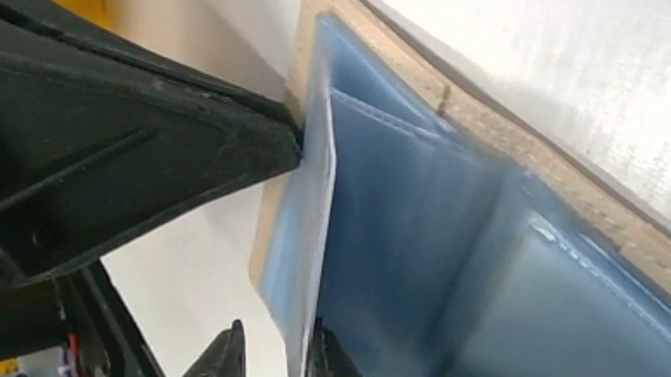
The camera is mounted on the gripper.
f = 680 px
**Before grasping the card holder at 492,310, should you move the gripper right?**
Yep.

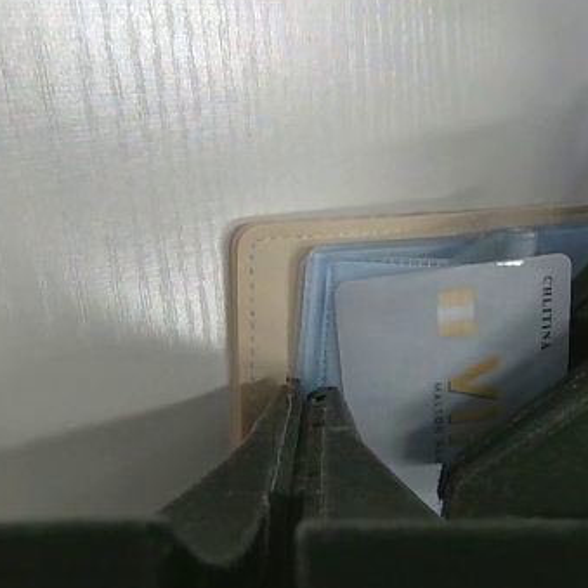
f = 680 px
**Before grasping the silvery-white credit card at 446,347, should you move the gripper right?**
Yep.

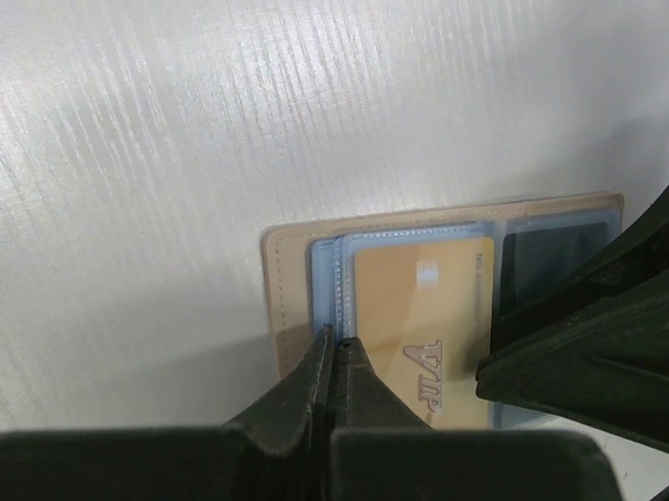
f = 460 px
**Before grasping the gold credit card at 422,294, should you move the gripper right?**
Yep.

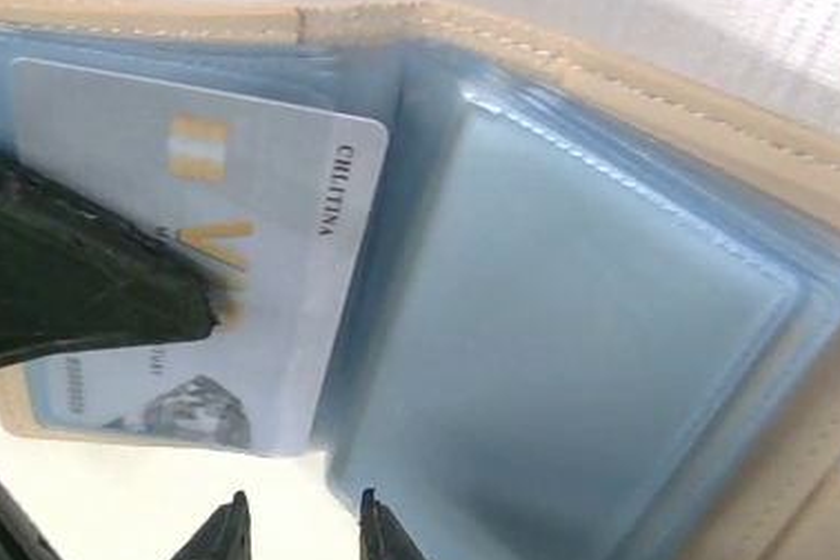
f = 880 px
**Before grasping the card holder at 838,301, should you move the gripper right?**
Yep.

